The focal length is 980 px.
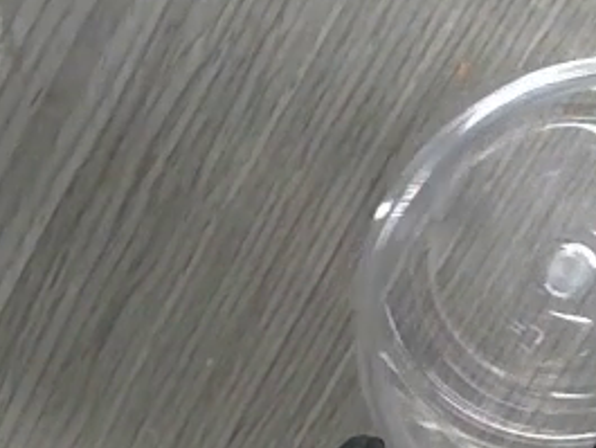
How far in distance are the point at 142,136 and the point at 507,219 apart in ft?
0.240

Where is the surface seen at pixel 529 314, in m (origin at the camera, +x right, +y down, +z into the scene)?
(0.049, 0.019, 0.200)

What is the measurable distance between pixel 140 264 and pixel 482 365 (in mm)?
72

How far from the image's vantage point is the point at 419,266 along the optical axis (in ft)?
0.657

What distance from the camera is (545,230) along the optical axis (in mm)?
197

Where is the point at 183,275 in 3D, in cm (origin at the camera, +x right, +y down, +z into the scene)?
(-2.2, 1.1, 20.5)

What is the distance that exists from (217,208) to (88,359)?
0.041 metres

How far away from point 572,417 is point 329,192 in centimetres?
7.1

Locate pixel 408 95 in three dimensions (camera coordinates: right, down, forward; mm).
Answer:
(22, -25, 196)

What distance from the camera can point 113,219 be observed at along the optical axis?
204 mm

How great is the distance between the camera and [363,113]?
0.647 ft

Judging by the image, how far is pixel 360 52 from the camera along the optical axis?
0.196m

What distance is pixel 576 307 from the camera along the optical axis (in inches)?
7.82

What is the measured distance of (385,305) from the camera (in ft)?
0.663

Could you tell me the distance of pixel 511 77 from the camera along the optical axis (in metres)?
0.193

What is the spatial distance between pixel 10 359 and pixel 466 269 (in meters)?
0.094

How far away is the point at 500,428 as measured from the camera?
20.4 cm
